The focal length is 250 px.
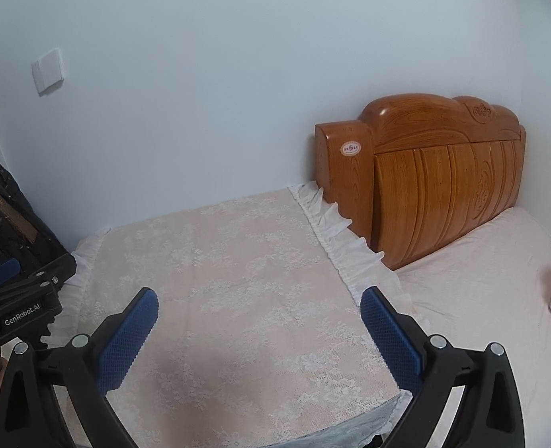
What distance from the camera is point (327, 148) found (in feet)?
1.82

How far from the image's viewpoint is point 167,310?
0.41 meters

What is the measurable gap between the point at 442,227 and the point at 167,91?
97.1 centimetres

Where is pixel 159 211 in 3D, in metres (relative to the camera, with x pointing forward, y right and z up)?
(0.634, -0.326, 0.034)

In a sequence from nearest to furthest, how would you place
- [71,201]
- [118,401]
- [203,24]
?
[118,401] < [203,24] < [71,201]

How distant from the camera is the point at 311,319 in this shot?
0.38 m

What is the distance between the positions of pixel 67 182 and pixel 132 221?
23.7cm

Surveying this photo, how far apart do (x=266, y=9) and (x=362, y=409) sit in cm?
77.3

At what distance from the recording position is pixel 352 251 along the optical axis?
48.3cm

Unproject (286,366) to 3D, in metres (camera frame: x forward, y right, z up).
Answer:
(0.318, 0.020, -0.210)

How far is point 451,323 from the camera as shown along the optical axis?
0.60m

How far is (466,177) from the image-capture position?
0.69 metres

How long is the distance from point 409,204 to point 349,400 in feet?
1.87

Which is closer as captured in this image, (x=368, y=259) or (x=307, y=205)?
(x=368, y=259)

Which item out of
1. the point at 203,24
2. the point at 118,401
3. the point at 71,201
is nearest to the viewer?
the point at 118,401

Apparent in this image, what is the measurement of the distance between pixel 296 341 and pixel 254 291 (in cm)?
12.6

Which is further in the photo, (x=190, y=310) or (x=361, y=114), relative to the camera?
(x=361, y=114)

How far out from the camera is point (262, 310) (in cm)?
40.3

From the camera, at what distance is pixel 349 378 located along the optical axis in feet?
0.95

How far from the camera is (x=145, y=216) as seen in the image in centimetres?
63.0

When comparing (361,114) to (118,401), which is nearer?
(118,401)

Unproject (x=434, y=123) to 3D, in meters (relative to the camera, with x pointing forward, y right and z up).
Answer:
(0.597, 0.497, 0.305)

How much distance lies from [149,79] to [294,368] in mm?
637
